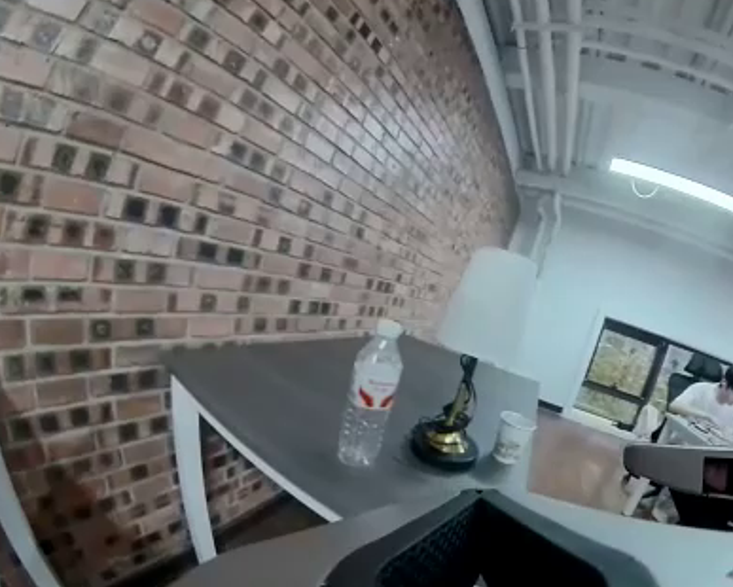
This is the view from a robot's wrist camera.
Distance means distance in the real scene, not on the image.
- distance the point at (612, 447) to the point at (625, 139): 10 feet
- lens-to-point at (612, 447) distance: 6 feet
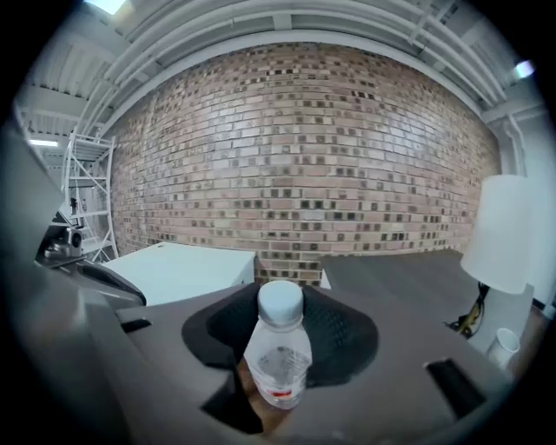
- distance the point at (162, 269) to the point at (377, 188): 4 feet
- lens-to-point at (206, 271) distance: 2 feet
